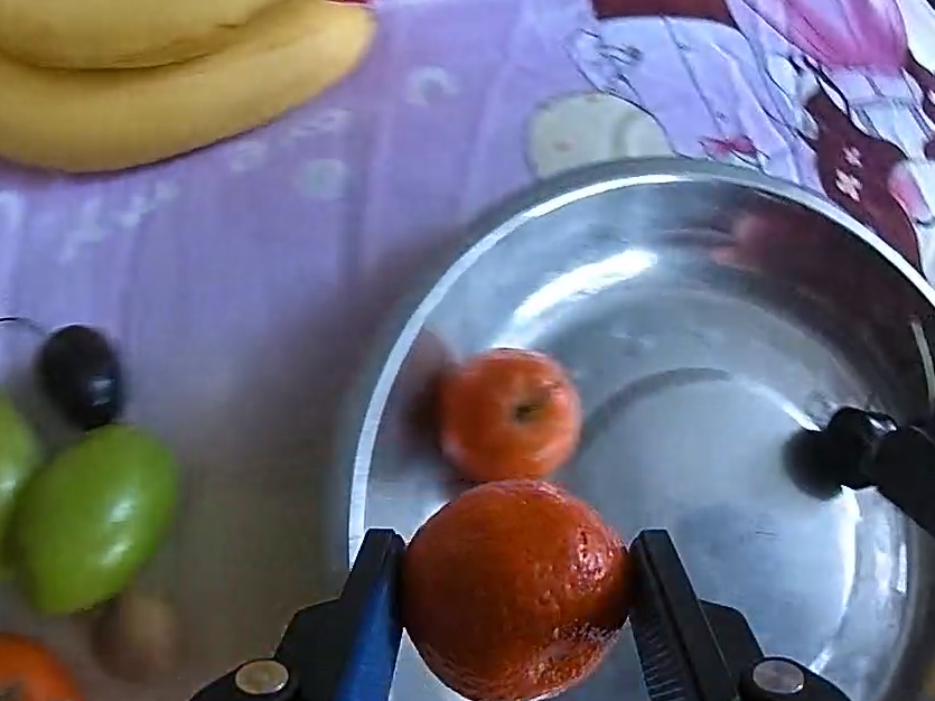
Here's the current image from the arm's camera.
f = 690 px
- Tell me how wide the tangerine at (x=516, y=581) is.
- I'd say 3.8 centimetres.
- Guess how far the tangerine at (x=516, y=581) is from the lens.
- Roughly 10.3 centimetres.
